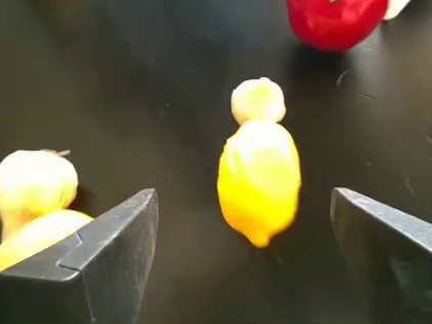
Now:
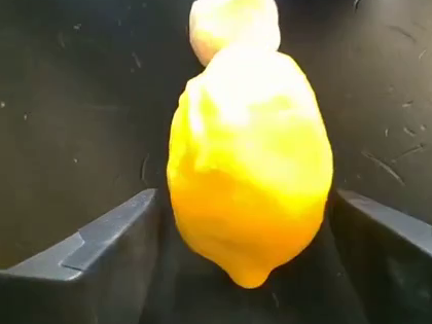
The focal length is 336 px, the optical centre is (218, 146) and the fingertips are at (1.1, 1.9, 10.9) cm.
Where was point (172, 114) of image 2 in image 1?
[220, 155]
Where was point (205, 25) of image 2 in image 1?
[239, 105]
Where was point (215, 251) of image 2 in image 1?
[240, 228]
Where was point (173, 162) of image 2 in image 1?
[219, 182]
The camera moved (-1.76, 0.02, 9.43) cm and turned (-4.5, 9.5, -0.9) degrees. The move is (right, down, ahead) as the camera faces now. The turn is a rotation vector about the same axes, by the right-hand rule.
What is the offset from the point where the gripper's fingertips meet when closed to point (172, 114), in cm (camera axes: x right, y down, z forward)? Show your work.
Same point in image 1: (220, 155)
Lens distortion: small, but the point shifts too little to triangulate reliably
Estimated depth: about 13.2 cm
Right of the camera = (x - centre x) * depth / focal length = (172 - 218) * 13.2 / 336 = -1.8 cm
Down from the camera = (y - centre y) * depth / focal length = (114 - 146) * 13.2 / 336 = -1.3 cm
Offset = (right, down, depth) - fingertips = (-1.8, -1.3, 13.2) - (1.1, 1.9, 10.9) = (-2.9, -3.2, 2.3) cm
If I closed now, would that point be between the fingertips? no
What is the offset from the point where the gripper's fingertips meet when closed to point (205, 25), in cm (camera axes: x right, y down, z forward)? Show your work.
Same point in image 1: (239, 105)
Lens distortion: small
Without the rotation = (239, 105) rotated by (4.5, -9.5, 0.9) degrees = (184, 78)
Shift in y = 78 - 25 = 53 px
Pixels from centre = 78 - 146 = -68 px
Depth = (focal length * move down - pixels from centre * move ahead) / shift = (336 * 0.02 - (-68) * 9.43) / 53 = (6.72 - (-641.24)) / 53 = 647.96 / 53 = 12.2 cm
Right of the camera = (x - centre x) * depth / focal length = (205 - 218) * 12.2 / 336 = -0.5 cm
Down from the camera = (y - centre y) * depth / focal length = (25 - 146) * 12.2 / 336 = -4.4 cm
Offset = (right, down, depth) - fingertips = (-0.5, -4.4, 12.2) - (1.1, 1.9, 10.9) = (-1.6, -6.3, 1.3) cm
If I closed now, would that point be between the fingertips? no
